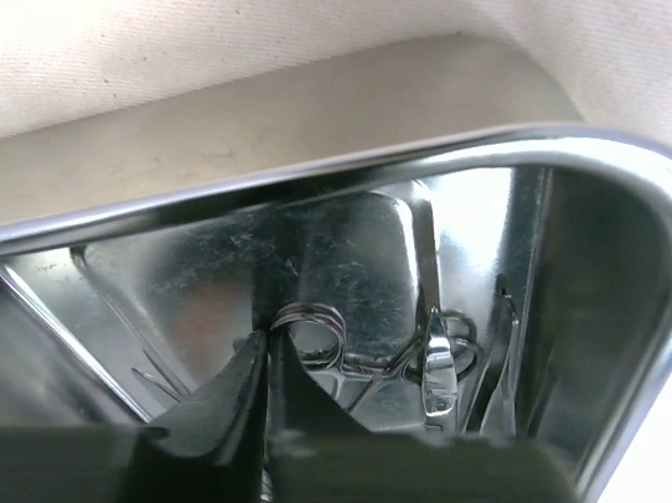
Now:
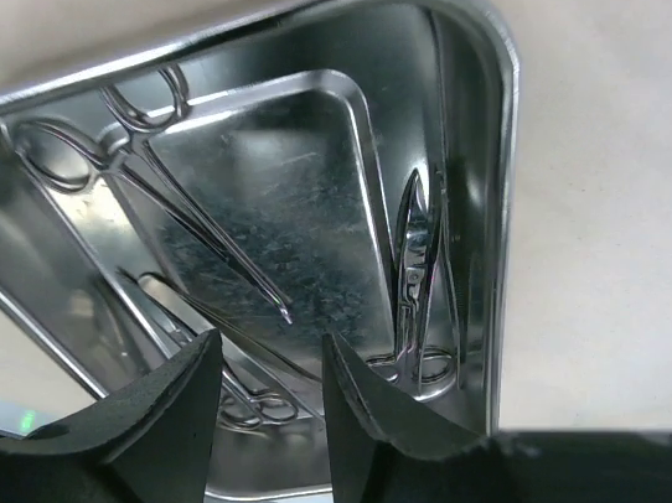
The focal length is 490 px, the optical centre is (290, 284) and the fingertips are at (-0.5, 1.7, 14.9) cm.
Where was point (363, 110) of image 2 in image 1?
[429, 220]
